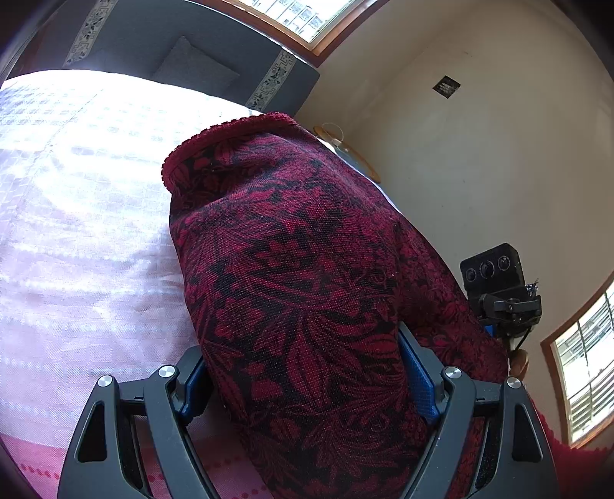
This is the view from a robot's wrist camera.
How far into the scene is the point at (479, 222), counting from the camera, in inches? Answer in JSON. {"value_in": 47.2}
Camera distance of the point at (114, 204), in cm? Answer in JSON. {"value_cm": 13.6}
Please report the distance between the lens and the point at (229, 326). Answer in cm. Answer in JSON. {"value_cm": 8.5}
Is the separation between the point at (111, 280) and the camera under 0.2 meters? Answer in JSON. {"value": true}
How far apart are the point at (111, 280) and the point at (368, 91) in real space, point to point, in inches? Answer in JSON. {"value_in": 80.2}
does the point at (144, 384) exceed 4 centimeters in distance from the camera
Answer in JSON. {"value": true}
